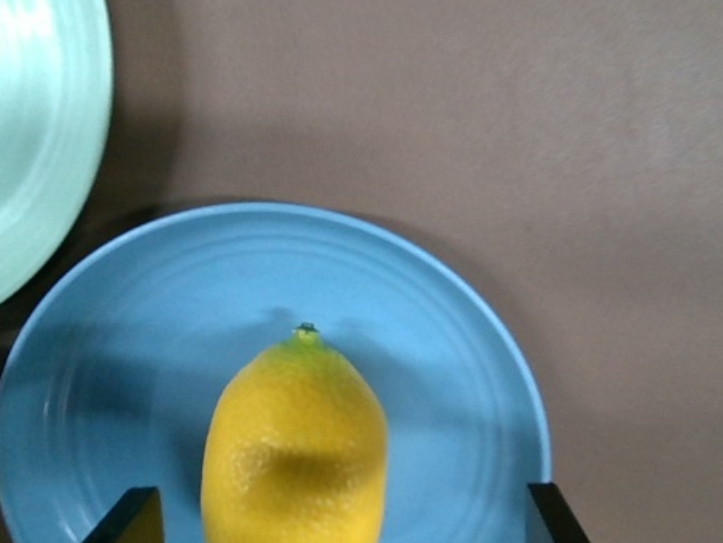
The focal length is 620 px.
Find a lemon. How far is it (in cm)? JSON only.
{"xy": [295, 475], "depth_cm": 17.9}
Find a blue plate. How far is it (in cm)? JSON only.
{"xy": [430, 346], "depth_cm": 22.3}
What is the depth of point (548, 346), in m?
0.236
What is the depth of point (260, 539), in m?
0.179
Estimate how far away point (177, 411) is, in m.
0.235
